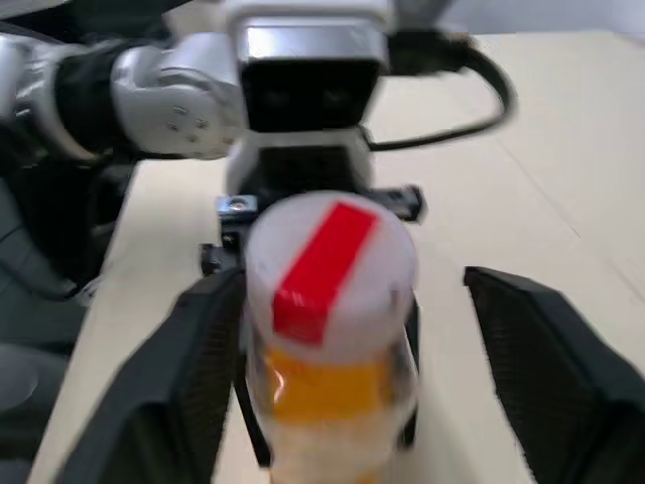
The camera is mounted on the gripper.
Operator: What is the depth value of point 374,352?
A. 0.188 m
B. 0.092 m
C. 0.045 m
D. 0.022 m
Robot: B
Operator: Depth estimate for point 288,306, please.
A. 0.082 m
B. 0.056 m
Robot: A
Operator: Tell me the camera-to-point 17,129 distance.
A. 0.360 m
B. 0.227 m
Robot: B
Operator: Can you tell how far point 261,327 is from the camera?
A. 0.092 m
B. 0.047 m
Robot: A
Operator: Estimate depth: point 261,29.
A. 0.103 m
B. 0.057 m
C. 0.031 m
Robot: A
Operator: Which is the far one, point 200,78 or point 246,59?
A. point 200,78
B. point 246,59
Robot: A
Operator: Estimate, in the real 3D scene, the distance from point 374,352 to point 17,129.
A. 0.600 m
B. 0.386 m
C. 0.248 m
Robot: C
